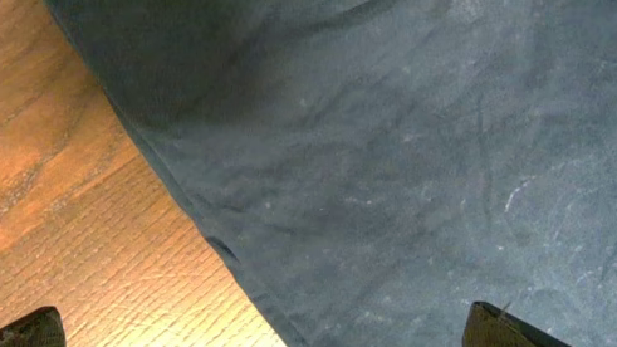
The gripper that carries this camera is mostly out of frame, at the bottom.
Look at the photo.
Tell me the sideways offset of the grey garment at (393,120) relative to the end effector. Give it in inches.

right: 2.7 inches

Measure how far the grey garment sits above or below the gripper's centerline in the wrist view. Give it in inches.

up: 0.7 inches

